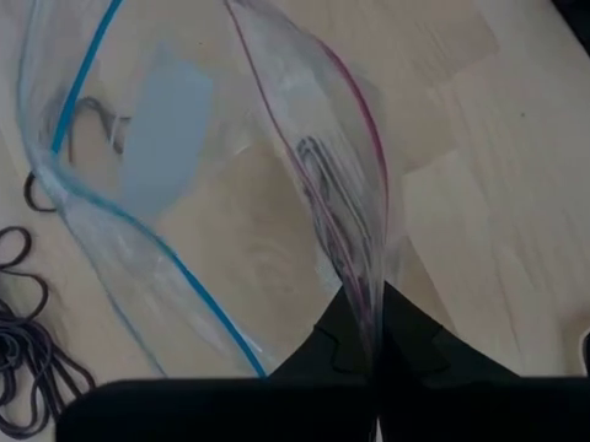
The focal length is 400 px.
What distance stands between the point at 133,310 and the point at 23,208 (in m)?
0.109

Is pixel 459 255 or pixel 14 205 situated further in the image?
pixel 14 205

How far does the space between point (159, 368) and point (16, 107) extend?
8.08 inches

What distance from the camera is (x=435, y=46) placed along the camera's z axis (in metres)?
0.204

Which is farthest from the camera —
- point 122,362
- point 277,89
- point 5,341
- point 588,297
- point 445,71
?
point 5,341

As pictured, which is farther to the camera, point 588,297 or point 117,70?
point 117,70

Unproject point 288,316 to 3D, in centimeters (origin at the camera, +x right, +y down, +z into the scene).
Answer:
(-0.3, 5.2, 22.0)

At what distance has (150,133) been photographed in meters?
0.253

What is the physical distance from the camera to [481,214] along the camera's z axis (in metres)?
0.191

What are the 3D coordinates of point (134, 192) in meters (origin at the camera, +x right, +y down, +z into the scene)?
(-0.097, -0.018, 0.254)

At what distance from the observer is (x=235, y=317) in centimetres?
23.0

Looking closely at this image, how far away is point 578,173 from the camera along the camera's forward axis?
0.178 metres

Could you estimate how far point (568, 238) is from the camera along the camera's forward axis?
6.98 inches

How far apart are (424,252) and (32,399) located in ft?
0.860

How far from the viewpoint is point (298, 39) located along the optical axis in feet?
0.745

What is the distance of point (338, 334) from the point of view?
71mm

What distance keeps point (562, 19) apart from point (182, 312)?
0.844 ft
